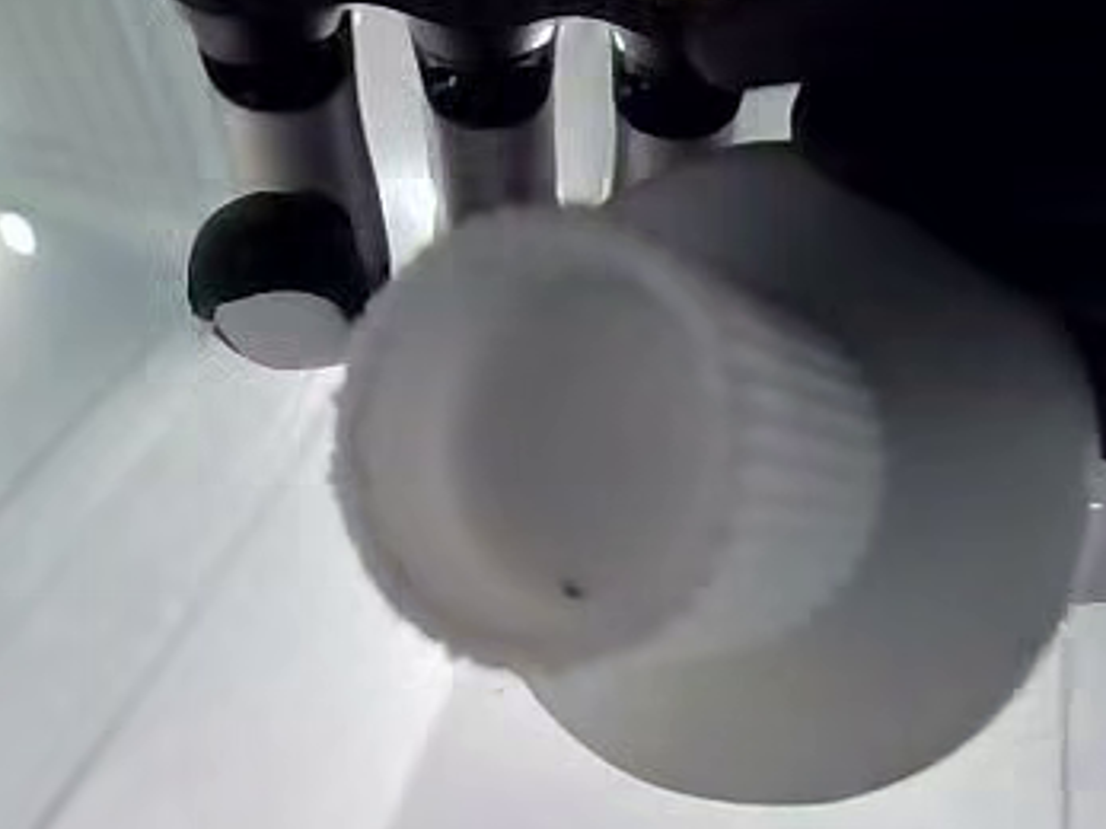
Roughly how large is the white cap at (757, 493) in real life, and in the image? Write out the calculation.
Physical size ≈ 5.6 cm
Edge pixels: (412, 265), (1029, 673)
Size in pixels = √((1029 - 412)² + (673 - 265)²) = 740 px
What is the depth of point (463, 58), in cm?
11.4
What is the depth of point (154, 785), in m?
0.896
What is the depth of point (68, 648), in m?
0.860
